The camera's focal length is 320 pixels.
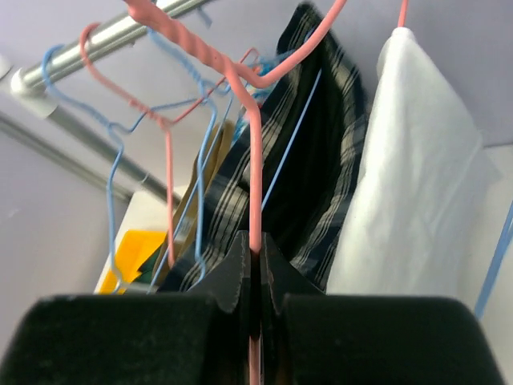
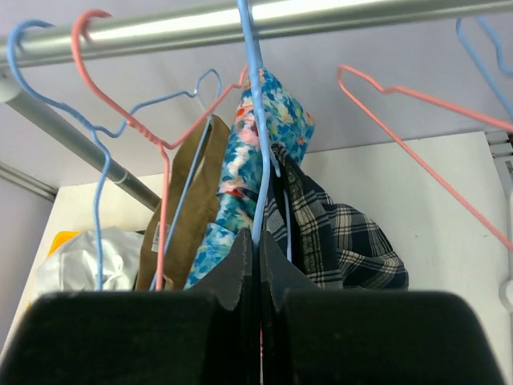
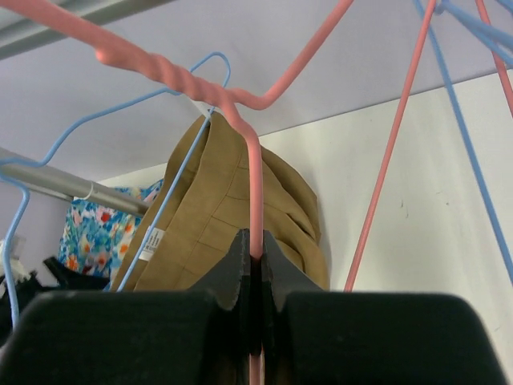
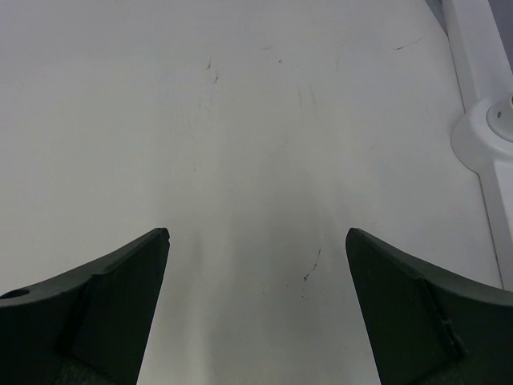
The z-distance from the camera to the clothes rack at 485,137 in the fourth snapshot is 208 mm.
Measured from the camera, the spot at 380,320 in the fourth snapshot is 110 mm away.
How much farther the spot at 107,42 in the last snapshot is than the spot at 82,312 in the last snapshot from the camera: 237 mm.
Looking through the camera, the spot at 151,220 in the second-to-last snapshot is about 388 mm away.
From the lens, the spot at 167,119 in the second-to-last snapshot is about 618 mm away.
